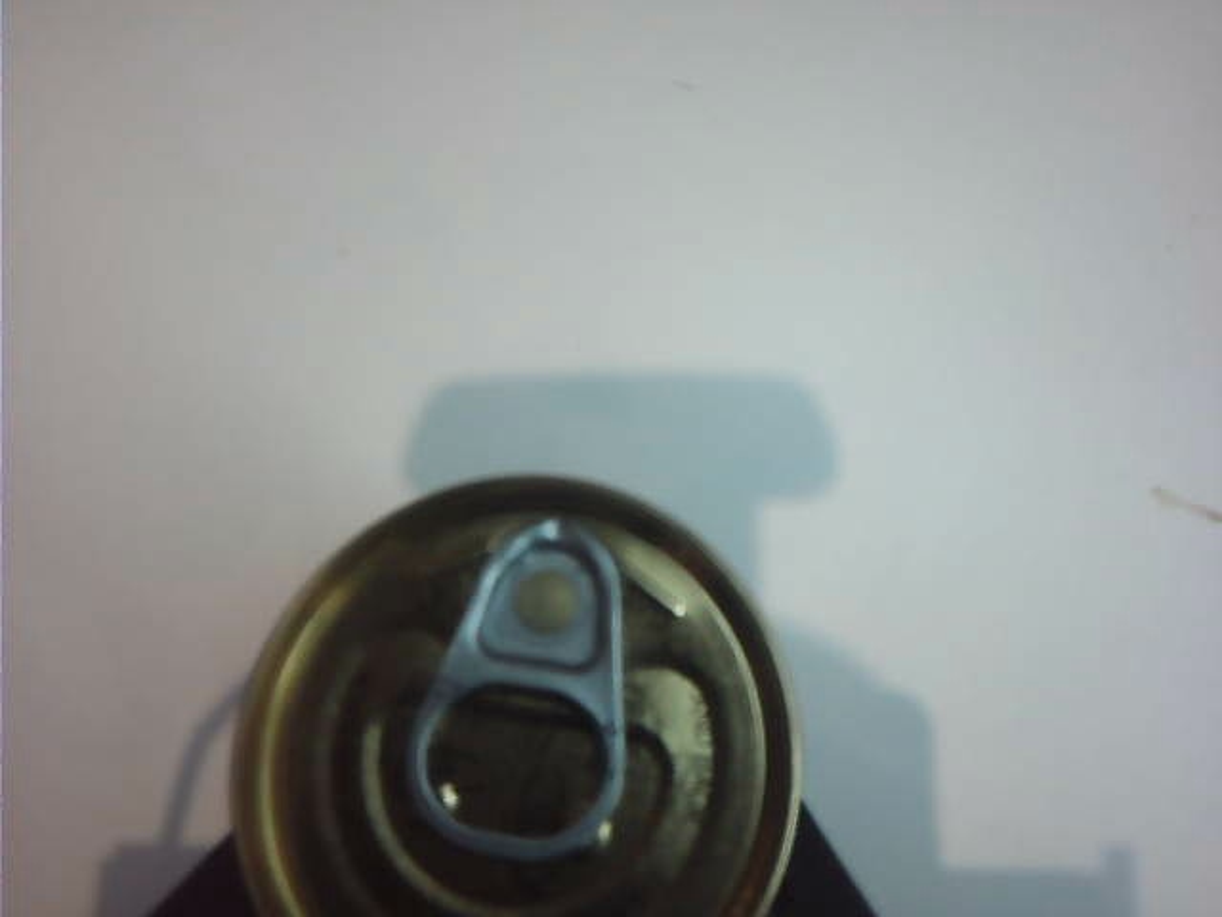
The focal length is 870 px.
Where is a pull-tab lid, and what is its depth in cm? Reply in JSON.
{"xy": [520, 707], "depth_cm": 8.4}
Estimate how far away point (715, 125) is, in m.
0.193
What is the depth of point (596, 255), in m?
0.187
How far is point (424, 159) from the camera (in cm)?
19.5
